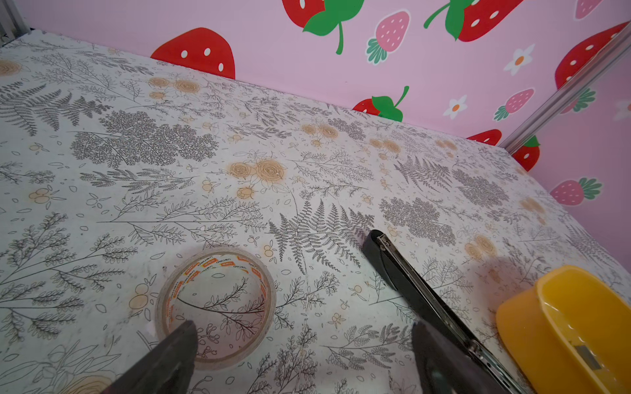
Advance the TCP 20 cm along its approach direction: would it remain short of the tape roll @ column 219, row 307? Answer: no
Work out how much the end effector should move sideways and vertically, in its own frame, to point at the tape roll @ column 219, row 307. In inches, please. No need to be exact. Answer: left by 3 in / down by 3 in
